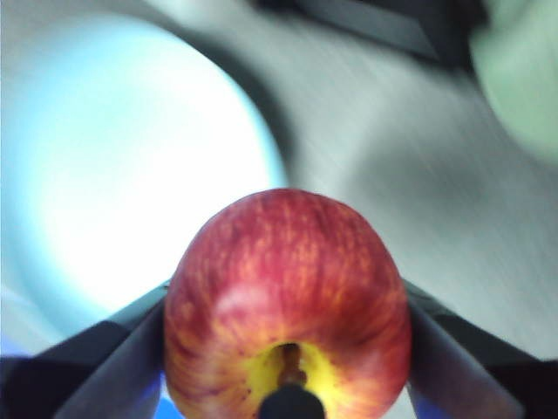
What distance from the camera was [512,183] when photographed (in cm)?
21.2

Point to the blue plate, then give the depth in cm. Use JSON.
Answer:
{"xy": [122, 166], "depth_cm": 26.2}

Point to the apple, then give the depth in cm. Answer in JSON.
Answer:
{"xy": [289, 305], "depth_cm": 8.3}

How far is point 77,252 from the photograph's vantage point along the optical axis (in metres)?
0.267

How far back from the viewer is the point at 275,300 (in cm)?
8.3

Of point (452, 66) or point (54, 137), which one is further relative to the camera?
point (54, 137)

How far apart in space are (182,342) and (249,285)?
0.022 metres

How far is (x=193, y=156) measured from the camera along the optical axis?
248 mm

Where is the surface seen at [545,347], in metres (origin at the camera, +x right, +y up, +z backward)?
(0.140, -0.075, -0.212)

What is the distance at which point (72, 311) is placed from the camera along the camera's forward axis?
0.261m

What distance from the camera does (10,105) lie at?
0.248 meters

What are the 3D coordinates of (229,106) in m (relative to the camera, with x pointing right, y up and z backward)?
(-0.033, 0.059, -0.228)

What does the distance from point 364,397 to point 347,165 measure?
0.156m

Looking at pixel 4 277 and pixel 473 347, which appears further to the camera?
pixel 4 277

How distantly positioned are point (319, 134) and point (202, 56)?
8.0cm

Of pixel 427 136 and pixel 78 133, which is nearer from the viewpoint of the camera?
pixel 427 136

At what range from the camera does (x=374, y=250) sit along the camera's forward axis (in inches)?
3.77

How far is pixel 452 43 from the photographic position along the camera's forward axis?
0.194 m

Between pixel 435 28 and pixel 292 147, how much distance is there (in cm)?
9.7
